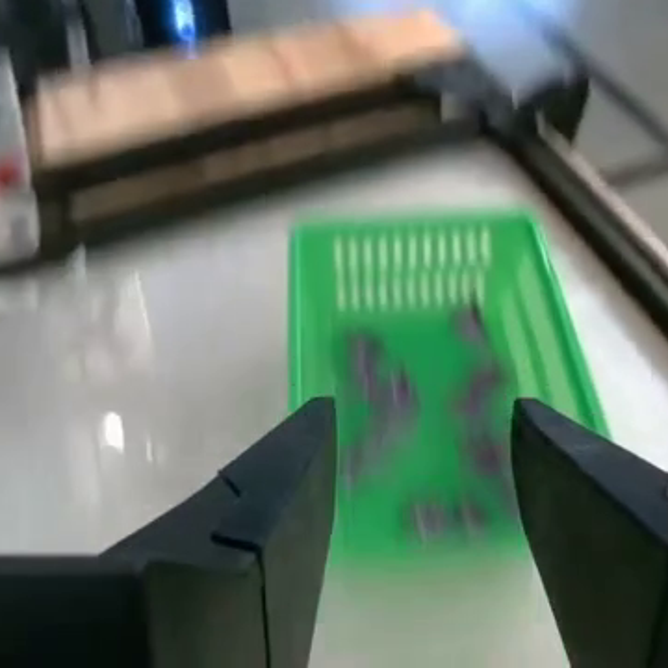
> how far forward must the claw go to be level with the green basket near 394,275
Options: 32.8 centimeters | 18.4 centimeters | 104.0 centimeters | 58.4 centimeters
18.4 centimeters
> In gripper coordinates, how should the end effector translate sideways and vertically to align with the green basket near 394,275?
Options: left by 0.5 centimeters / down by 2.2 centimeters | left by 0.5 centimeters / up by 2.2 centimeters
left by 0.5 centimeters / down by 2.2 centimeters
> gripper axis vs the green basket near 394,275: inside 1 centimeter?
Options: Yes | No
No
